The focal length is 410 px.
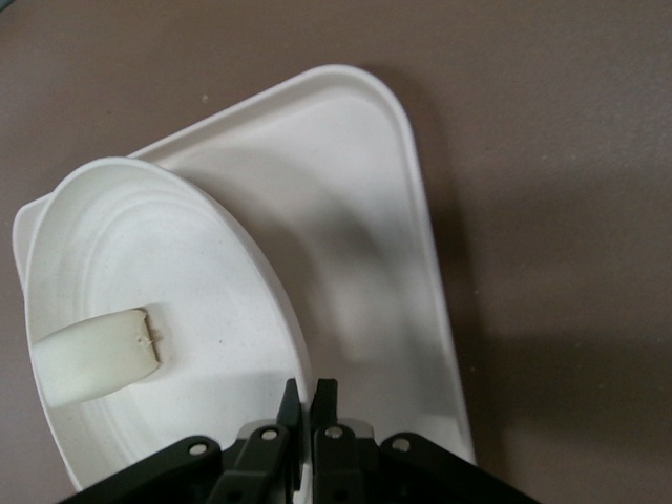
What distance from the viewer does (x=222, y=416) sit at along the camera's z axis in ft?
0.69

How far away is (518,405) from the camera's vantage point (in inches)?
5.70

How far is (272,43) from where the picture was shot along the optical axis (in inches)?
6.92

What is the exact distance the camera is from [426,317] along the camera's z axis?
0.508ft

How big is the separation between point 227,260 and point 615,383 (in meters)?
0.16

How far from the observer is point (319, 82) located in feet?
0.52

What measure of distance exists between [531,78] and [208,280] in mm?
161

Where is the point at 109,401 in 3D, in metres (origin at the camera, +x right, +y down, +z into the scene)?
(-0.142, 0.092, 0.250)

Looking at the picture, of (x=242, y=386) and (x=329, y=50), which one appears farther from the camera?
(x=242, y=386)

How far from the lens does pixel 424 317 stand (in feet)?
0.51

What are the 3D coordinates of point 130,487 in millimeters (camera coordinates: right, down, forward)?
(-49, 55, 94)

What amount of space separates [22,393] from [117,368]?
8.35 inches

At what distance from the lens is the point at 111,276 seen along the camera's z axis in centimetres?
23.5

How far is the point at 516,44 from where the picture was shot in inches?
5.12

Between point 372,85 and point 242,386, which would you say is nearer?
point 372,85

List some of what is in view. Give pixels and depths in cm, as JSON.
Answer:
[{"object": "tray", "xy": [357, 189], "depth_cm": 16.1}, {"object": "bun", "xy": [95, 357], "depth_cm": 20.6}, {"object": "plate", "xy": [158, 252], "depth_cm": 21.4}]

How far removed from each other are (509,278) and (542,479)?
73 millimetres
